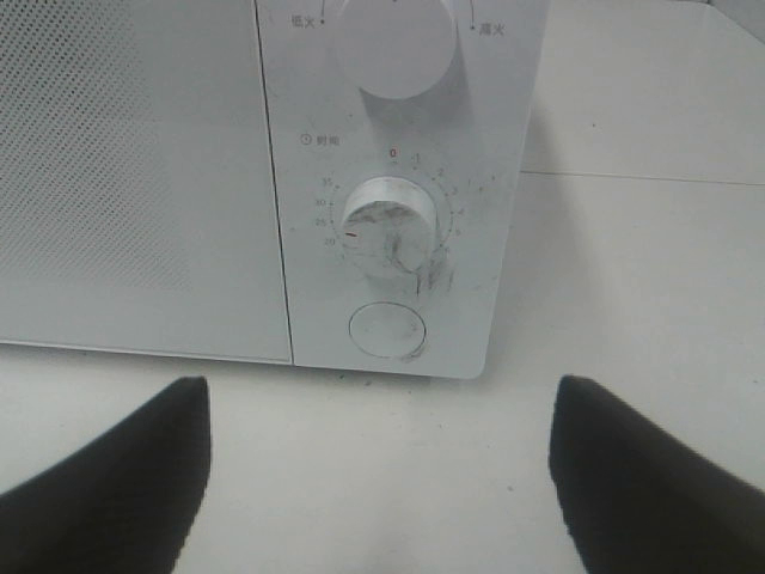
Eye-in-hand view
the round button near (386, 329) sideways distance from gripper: 0.005 metres right
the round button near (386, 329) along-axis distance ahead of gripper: 0.146 metres
